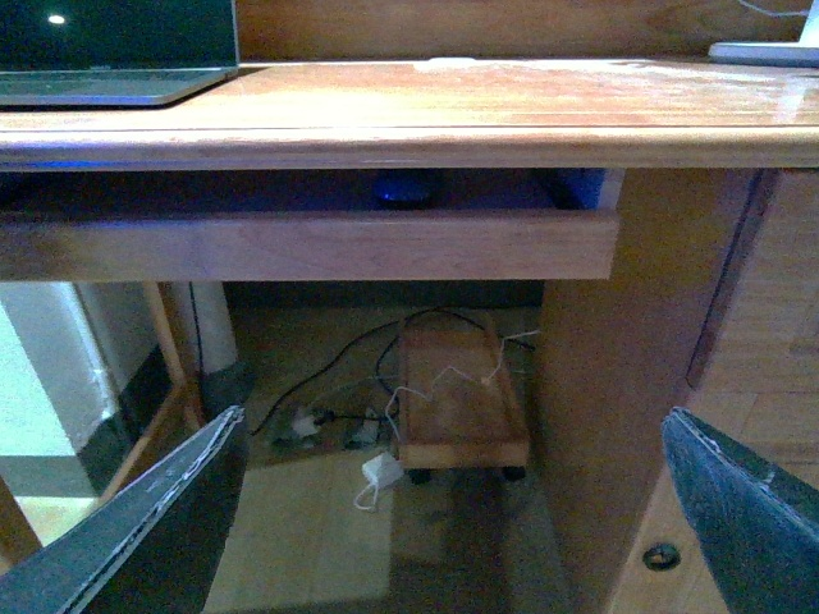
**Question:** Need depth of the mouse seen at column 403, row 193 from the camera.
**Answer:** ~370 millimetres.

**Question:** left or right of the jaws: the mouse seen at column 403, row 193
**Answer:** Left.

